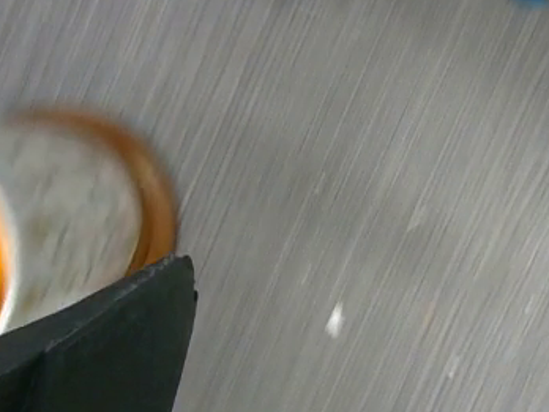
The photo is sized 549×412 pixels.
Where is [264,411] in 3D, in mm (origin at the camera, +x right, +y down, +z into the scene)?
(-3, 103, 349)

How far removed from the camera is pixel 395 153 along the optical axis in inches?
12.94

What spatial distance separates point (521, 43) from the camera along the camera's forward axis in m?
0.315

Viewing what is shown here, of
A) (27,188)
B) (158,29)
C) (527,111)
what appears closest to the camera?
(27,188)

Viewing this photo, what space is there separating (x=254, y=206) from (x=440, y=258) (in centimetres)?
9.5

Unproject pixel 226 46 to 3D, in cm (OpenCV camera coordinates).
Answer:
(-2.1, -7.7, 33.5)

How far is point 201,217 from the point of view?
1.130ft

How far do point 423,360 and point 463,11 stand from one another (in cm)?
17.3

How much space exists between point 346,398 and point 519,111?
16.7cm

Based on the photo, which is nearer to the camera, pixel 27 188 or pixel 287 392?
pixel 27 188

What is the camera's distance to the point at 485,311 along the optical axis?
1.081ft

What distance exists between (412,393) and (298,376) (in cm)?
5.8

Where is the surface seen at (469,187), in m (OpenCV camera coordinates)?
(0.096, -0.009, 0.325)

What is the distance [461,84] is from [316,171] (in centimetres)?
8.2

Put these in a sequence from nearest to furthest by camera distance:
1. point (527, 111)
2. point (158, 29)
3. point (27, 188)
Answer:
point (27, 188), point (527, 111), point (158, 29)

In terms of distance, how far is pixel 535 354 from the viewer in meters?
0.328

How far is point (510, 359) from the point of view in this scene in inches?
12.99

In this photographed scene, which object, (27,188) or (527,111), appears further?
(527,111)

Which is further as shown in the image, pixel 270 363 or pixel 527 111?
pixel 270 363

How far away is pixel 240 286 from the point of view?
1.132 feet

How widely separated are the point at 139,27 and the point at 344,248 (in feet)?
0.475

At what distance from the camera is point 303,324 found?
1.124 ft

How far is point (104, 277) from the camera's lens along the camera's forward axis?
29.9 cm
